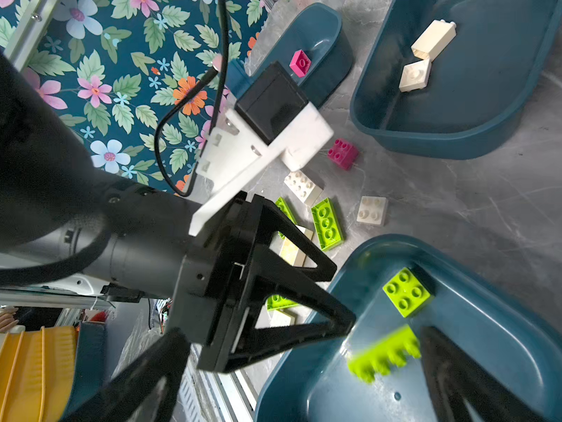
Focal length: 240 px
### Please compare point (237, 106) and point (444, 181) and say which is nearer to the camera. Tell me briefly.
Looks like point (237, 106).

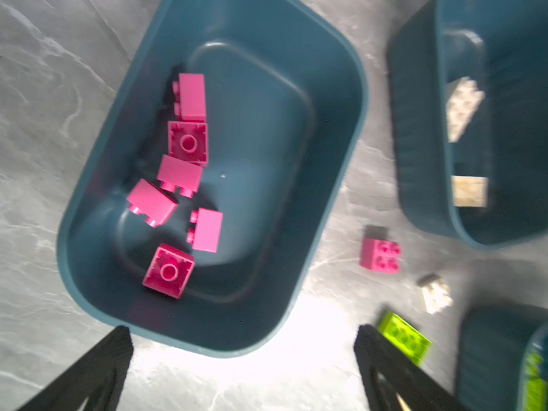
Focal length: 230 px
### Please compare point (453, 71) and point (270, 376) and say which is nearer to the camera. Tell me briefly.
Looks like point (270, 376).

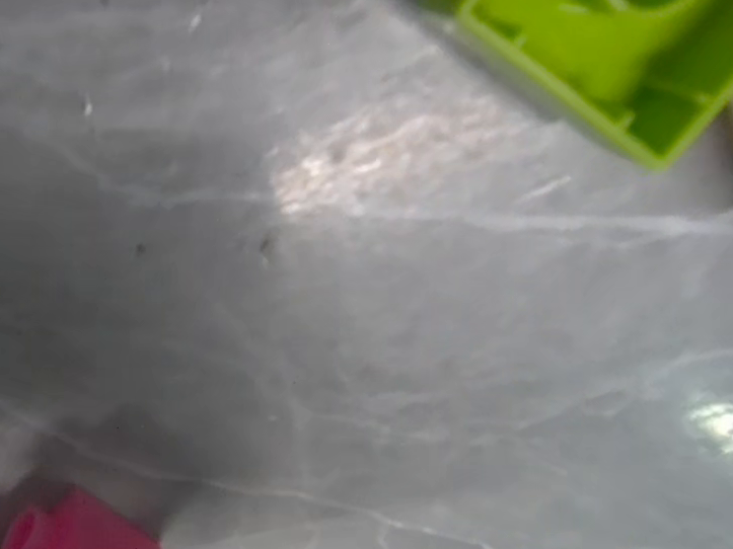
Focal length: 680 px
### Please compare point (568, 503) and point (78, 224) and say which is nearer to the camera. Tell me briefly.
Looks like point (78, 224).

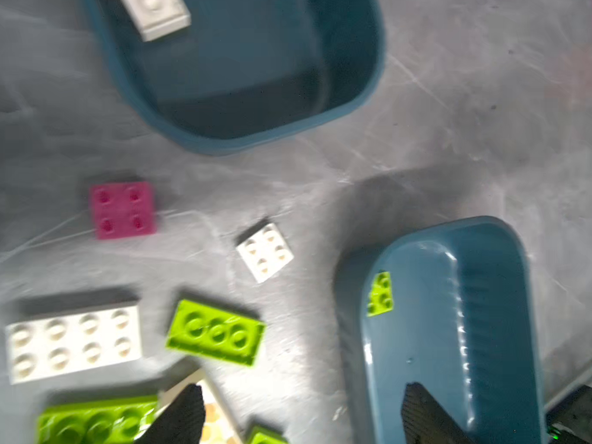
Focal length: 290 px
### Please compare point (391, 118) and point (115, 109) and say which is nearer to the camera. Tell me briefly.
Looks like point (115, 109).

